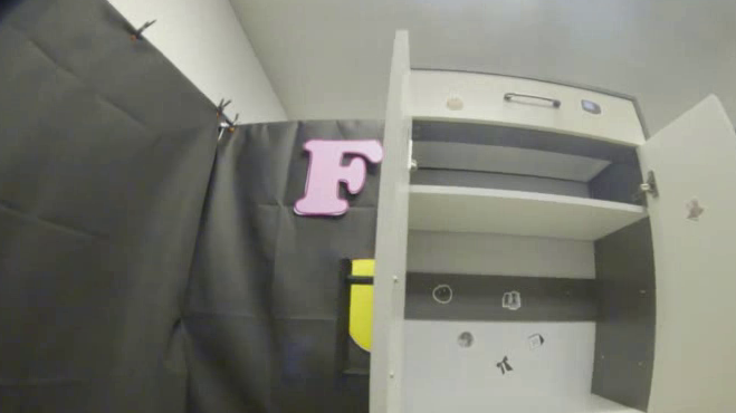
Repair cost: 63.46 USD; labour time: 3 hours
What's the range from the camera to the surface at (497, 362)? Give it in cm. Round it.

75

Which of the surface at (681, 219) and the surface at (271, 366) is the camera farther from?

surface at (271, 366)

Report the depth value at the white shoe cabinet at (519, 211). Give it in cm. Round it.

66

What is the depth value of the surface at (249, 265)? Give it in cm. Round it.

112

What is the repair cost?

63.46 USD

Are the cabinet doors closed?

No, they're open.

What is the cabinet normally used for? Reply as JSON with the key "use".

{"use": "storing things"}

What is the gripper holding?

Nothing that can be seen.

